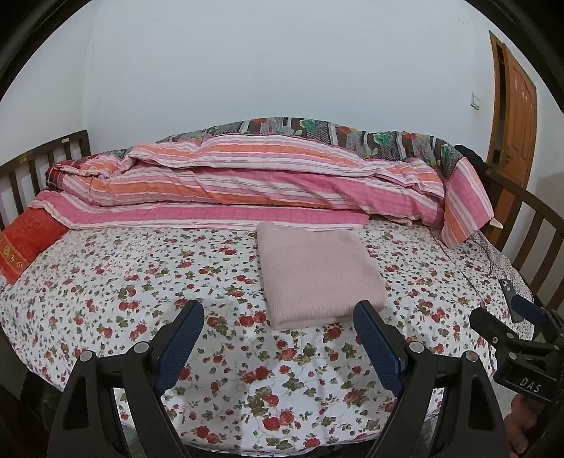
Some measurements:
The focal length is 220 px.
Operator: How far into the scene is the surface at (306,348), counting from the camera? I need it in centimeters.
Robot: 28.4
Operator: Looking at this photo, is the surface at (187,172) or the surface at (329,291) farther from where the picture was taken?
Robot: surface at (187,172)
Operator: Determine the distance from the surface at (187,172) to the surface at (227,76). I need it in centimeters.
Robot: 44.0
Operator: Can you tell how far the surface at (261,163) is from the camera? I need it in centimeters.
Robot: 56.5
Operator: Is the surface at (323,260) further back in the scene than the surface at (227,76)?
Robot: No
